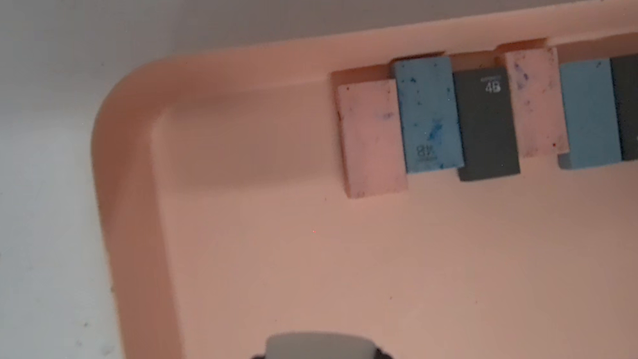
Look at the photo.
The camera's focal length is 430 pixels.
For grasp planning: is the width of the black eraser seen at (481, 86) more than 10mm? Yes or no?
Yes
To be horizontally centred in the wrist-camera photo, does the black eraser need to move right or left?
Left
